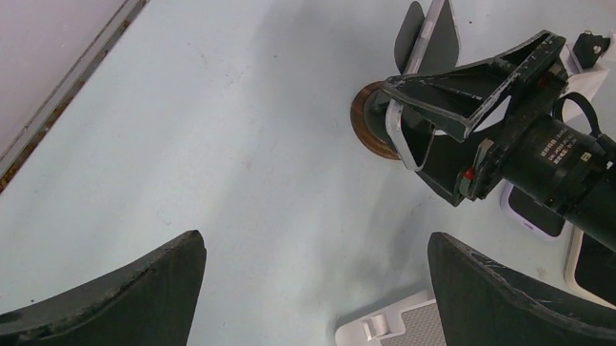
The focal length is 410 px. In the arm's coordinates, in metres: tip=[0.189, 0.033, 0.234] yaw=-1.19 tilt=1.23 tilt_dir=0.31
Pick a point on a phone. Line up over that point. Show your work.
Phone: at (600, 270)
Where the gripper would land: (261, 298)
Gap right in the picture ~ 0.363 m
Gap up in the picture ~ 0.033 m
Picture right, in the arm's axes = (cos(yaw), sin(yaw)) = (cos(-1.19), sin(-1.19)) = (0.372, -0.928)
Picture up, in the arm's axes = (-sin(yaw), cos(yaw)) = (0.928, 0.372)
Move = gap right * picture right + gap up * picture up = 0.363 * (0.372, -0.928) + 0.033 * (0.928, 0.372) = (0.166, -0.325) m
Target = tip + move = (0.189, 0.033) + (0.166, -0.325) = (0.355, -0.292) m
Length of the move = sqrt(0.166**2 + (-0.325)**2) = 0.365 m
Lined up already (within 0.02 m)? 0.365 >= 0.02, so no
